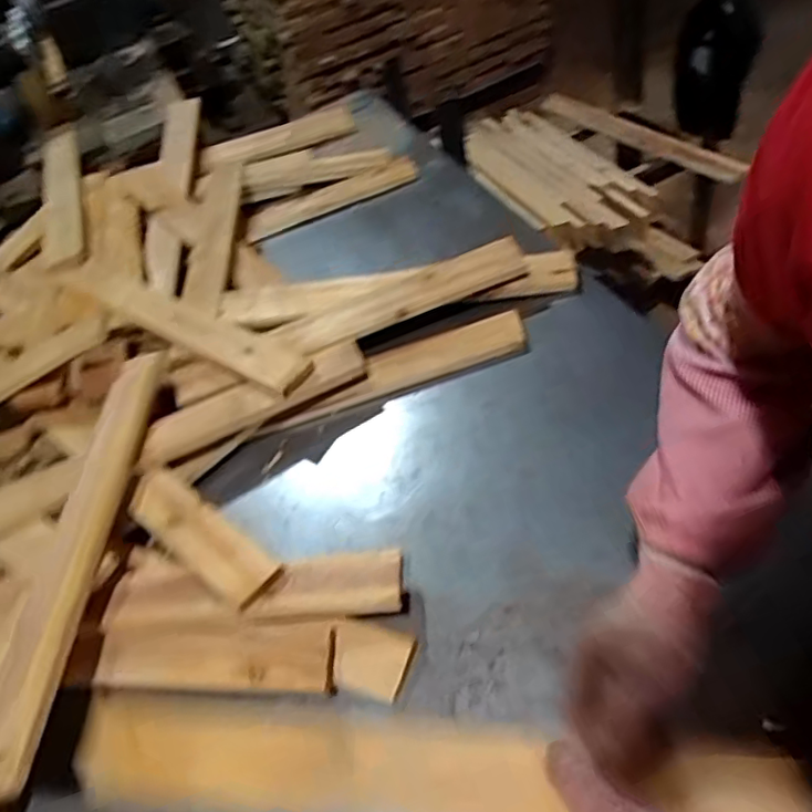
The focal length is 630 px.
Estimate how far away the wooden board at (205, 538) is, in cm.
67.6
